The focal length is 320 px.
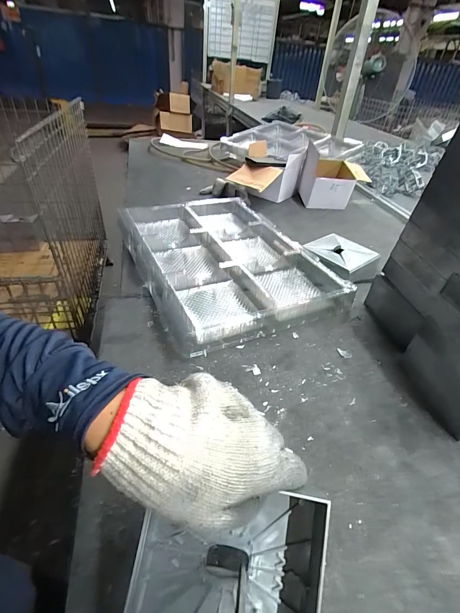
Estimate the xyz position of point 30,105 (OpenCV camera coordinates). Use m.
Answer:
(-1.037, -1.045, 1.646)

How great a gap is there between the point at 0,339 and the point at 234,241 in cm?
55.2

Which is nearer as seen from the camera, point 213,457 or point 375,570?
point 213,457

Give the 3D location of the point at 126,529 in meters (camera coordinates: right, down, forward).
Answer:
(-0.097, 0.210, 0.298)

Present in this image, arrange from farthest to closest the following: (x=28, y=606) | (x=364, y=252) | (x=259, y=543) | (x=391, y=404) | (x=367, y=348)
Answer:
(x=364, y=252), (x=367, y=348), (x=391, y=404), (x=28, y=606), (x=259, y=543)

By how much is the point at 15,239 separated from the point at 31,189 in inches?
11.23

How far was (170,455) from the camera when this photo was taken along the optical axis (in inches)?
7.92

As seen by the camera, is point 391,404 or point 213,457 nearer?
point 213,457

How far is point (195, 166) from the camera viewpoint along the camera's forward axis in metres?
1.18

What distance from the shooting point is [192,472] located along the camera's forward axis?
7.88 inches

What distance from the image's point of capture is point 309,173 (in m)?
0.97

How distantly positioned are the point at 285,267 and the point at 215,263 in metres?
0.15

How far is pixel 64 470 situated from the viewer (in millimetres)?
1047

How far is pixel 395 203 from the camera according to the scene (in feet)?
3.37

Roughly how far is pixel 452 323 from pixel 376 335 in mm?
155

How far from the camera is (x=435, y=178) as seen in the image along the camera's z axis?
17.81 inches

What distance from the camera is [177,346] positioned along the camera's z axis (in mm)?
485

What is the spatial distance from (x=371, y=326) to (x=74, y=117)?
173.3 cm

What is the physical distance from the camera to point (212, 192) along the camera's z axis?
96.8 cm

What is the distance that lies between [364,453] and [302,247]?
43.0 centimetres

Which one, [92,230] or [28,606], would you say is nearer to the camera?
[28,606]

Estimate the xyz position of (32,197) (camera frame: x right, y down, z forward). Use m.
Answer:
(-1.091, -0.603, 1.754)

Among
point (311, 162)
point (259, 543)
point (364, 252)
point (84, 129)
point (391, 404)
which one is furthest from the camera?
point (84, 129)
